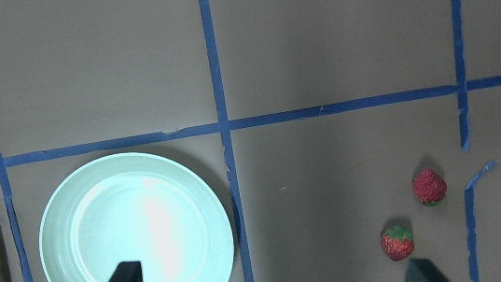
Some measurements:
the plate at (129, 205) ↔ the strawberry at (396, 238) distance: 27 cm
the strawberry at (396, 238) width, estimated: 3 cm
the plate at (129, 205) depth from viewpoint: 45 cm
